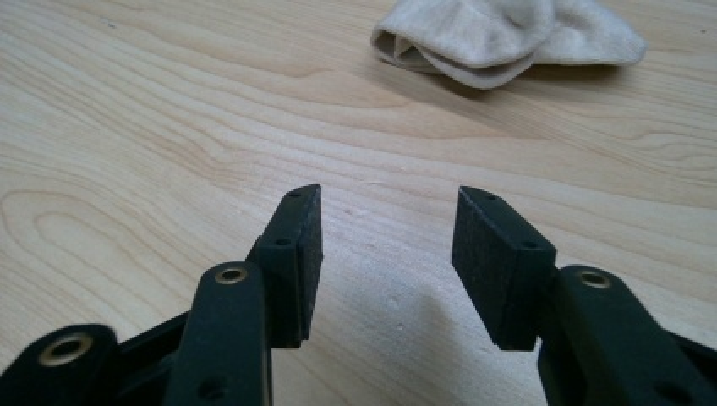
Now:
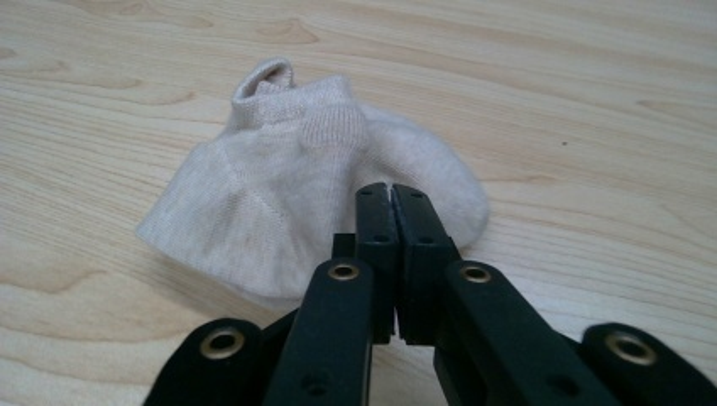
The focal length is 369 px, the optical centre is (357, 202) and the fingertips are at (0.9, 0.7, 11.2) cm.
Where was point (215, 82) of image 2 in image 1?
out of view
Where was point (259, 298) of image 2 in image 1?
[472, 72]
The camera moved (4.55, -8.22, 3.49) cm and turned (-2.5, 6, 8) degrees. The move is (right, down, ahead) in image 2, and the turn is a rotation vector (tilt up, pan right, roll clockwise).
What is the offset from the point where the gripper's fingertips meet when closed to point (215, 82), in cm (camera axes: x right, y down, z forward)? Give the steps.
In image 1: out of view, so can't triangulate
Depth by eye: about 19.6 cm
Right of the camera = (x - centre x) * depth / focal length = (215 - 357) * 19.6 / 369 = -7.5 cm
Down from the camera = (y - centre y) * depth / focal length = (82 - 202) * 19.6 / 369 = -6.4 cm
Offset = (right, down, depth) - fingertips = (-7.5, -6.4, 19.6) - (0.9, 0.7, 11.2) = (-8.4, -7.1, 8.4) cm
Between the fingers? no
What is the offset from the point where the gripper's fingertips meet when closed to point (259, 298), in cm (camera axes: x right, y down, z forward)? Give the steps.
In image 1: (472, 72)
Lens distortion: small
With the camera's turn undone = (472, 72) rotated by (2.5, -6, -8) degrees = (413, 45)
Shift in y = 45 - 298 = -253 px
Pixels from centre = 45 - 202 = -157 px
Depth = (focal length * move down - pixels from centre * move ahead) / shift = (369 * (-8.22) - (-157) * 3.49) / (-253) = (-3033.18 - (-547.93)) / (-253) = -2485.25 / (-253) = 9.8 cm
Right of the camera = (x - centre x) * depth / focal length = (259 - 357) * 9.8 / 369 = -2.6 cm
Down from the camera = (y - centre y) * depth / focal length = (298 - 202) * 9.8 / 369 = 2.5 cm
Offset = (right, down, depth) - fingertips = (-2.6, 2.5, 9.8) - (0.9, 0.7, 11.2) = (-3.5, 1.8, -1.4) cm
Between the fingers? maybe
